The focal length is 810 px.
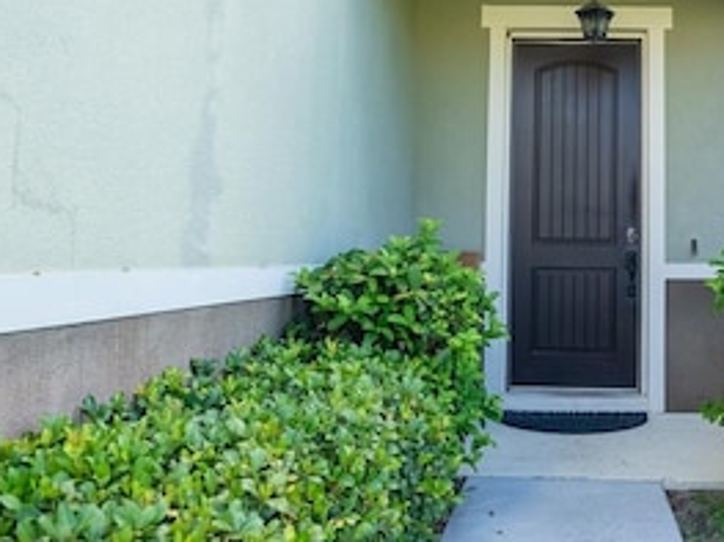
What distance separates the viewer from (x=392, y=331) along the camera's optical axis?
358 centimetres

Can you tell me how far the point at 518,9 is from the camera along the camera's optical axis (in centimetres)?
546

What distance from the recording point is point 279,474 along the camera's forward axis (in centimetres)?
198

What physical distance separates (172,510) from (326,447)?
0.63 meters

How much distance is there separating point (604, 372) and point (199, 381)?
346 centimetres

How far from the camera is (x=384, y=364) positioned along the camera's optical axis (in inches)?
127

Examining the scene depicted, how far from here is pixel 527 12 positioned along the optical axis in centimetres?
545

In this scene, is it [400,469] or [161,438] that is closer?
[161,438]

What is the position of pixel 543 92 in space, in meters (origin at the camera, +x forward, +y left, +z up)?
(5.57, -1.29, 1.28)

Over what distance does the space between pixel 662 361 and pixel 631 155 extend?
4.71 feet

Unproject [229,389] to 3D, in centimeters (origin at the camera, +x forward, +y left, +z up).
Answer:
(273, 38, -35)

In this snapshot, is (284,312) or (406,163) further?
(406,163)

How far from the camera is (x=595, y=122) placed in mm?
5466

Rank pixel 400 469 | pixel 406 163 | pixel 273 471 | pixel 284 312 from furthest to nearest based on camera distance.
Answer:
1. pixel 406 163
2. pixel 284 312
3. pixel 400 469
4. pixel 273 471

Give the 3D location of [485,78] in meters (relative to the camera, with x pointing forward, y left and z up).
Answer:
(5.59, -0.87, 1.36)

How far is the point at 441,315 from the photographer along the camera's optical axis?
11.8ft

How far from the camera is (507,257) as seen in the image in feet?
18.4

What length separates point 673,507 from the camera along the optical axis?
3671 millimetres

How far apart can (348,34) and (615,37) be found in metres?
2.14

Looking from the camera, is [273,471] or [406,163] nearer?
[273,471]

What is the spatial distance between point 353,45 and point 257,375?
212 centimetres

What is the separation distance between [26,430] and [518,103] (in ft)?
13.7

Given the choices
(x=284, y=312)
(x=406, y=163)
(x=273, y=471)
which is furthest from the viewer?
(x=406, y=163)
